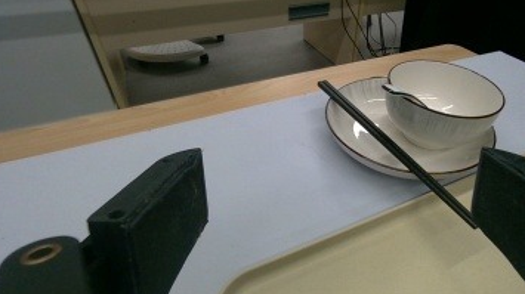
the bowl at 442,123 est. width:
110 millimeters.
